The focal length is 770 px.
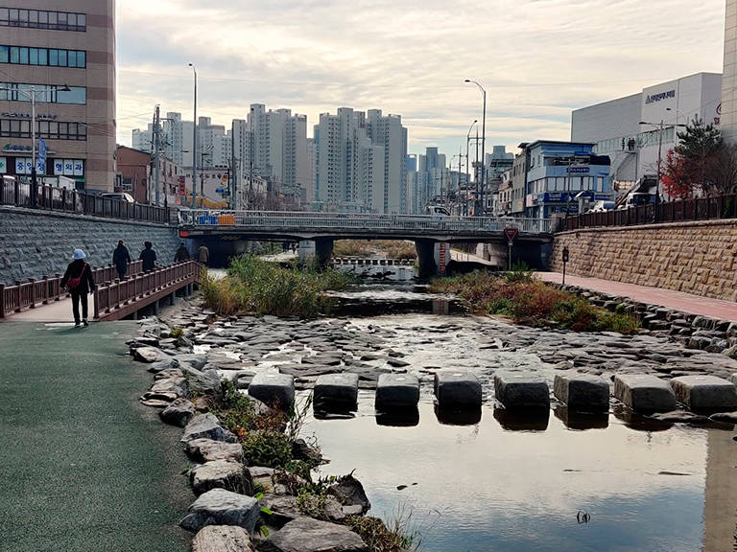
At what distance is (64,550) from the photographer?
5318mm

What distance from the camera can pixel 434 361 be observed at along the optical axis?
1833cm

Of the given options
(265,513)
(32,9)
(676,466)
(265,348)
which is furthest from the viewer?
(32,9)

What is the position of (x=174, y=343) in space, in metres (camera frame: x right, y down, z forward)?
(-4.20, 1.47, 16.93)

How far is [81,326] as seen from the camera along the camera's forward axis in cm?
1718

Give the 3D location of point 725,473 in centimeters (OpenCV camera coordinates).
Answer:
(443, 246, 941)

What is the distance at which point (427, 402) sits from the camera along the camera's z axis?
536 inches

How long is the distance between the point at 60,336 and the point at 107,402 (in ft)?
21.1

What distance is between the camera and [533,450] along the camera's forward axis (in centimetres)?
1057

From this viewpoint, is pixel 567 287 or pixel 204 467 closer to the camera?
pixel 204 467

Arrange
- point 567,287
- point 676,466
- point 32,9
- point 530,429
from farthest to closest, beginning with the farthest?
1. point 32,9
2. point 567,287
3. point 530,429
4. point 676,466

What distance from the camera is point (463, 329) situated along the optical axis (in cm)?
2558

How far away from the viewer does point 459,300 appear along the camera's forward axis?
3745 cm

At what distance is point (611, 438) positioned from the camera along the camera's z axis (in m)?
11.2

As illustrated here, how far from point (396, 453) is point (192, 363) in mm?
5102

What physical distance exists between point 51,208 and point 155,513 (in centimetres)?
2809

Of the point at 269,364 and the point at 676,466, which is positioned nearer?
the point at 676,466

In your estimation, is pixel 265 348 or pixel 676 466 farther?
pixel 265 348

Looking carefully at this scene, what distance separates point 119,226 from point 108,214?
3.98ft

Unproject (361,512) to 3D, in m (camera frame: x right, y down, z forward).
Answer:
(-0.07, 2.32, 7.59)

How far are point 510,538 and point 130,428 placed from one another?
4174 millimetres

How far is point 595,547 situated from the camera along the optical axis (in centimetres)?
726

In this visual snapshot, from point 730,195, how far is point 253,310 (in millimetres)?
18483
